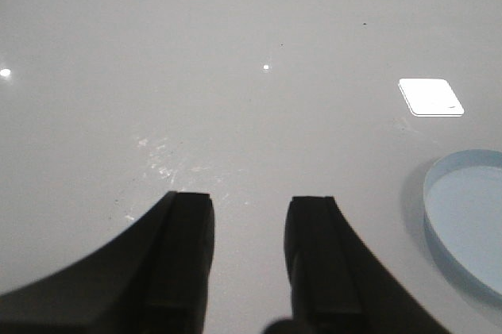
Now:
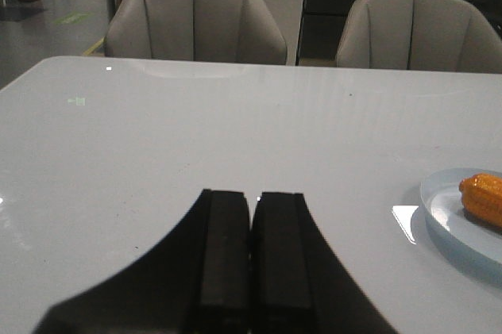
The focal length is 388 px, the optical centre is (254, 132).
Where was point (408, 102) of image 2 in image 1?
[428, 35]
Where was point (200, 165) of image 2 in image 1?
[194, 142]
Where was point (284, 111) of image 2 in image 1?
[288, 54]
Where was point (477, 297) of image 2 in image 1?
[461, 317]
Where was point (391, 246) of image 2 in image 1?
[386, 253]
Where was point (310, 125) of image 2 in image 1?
[314, 77]
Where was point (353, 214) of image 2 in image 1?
[351, 211]
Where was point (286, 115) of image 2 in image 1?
[289, 61]
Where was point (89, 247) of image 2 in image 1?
hidden
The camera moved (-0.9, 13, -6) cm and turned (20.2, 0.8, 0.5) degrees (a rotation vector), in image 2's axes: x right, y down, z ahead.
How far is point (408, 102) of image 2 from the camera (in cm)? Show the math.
Same point in image 1: (428, 35)
Lens distortion: small
With the camera's turn undone = (428, 35) rotated by (-20.2, -0.8, -0.5) degrees = (417, 173)
Parallax in y = 173 - 102 = 71 px
Pixels from centre = 173 - 132 = 41 px
Depth = (focal length · move down - pixels from centre · move ahead) / parallax = (388 · 13 - 41 · (-6)) / 71 = (5044 - (-246)) / 71 = 5290 / 71 = 74.5 cm
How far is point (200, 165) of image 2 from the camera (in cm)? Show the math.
Same point in image 1: (194, 142)
Lens distortion: small
With the camera's turn undone = (194, 142) rotated by (-20.2, -0.8, -0.5) degrees = (184, 287)
Parallax in y = 287 - 165 = 122 px
Pixels from centre = 287 - 132 = 155 px
Depth = (focal length · move down - pixels from centre · move ahead) / parallax = (388 · 13 - 155 · (-6)) / 122 = (5044 - (-930)) / 122 = 5974 / 122 = 49.0 cm
